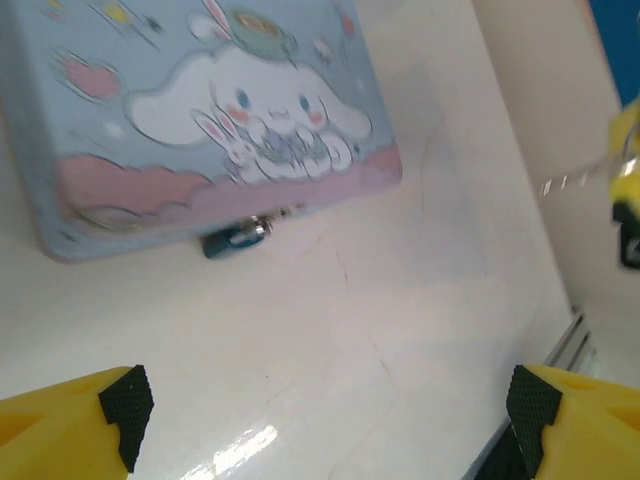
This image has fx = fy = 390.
1. If you measured straight from the spot at 130,43 to the spot at 166,249 with a ruler, what would you get? No need to be exact.
101 millimetres
2. If you measured straight from the tin at 211,111 to the spot at 613,251 with a ruler, what would you get? No need to be exact.
638 millimetres
3. If you measured straight from the spot at 145,341 to the padlock at 238,237 with a ruler, what would you get? No need to be exact.
66 millimetres
4. If you measured straight from the spot at 201,358 to the spot at 300,333 with a ruler, what would you get? No need to be exact.
66 millimetres
